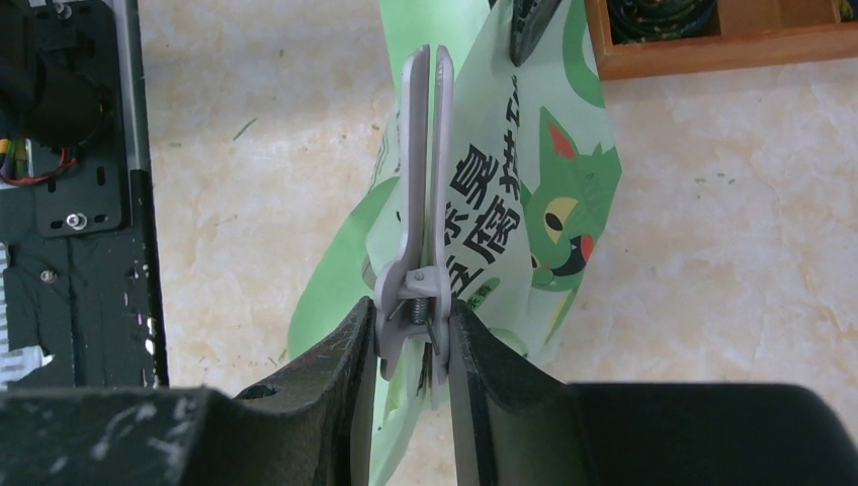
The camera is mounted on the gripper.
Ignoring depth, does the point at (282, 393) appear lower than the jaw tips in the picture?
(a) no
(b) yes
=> b
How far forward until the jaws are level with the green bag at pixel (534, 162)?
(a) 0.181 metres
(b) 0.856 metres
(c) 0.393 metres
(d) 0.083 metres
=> d
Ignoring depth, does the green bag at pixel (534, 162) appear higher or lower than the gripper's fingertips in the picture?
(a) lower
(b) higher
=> b
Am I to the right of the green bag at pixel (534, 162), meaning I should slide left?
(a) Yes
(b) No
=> b
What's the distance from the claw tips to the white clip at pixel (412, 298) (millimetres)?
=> 13 millimetres
